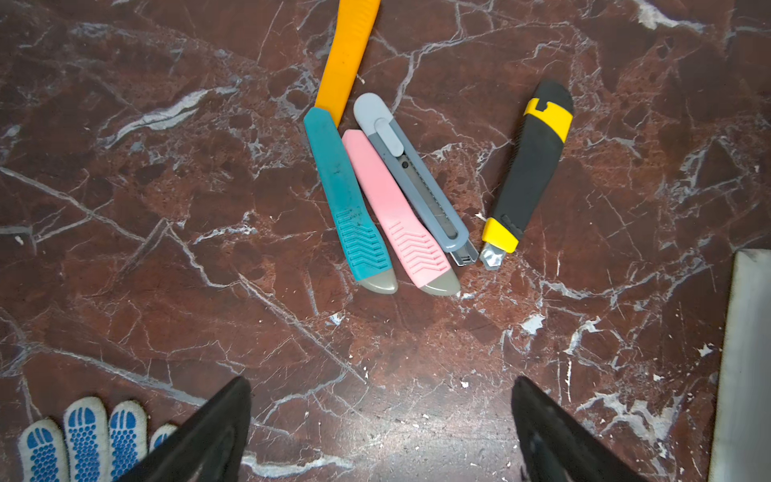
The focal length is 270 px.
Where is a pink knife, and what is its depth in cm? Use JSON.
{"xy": [421, 256], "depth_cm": 22.5}
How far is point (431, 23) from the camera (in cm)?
25.0
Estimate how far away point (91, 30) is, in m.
0.242
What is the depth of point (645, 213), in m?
0.245
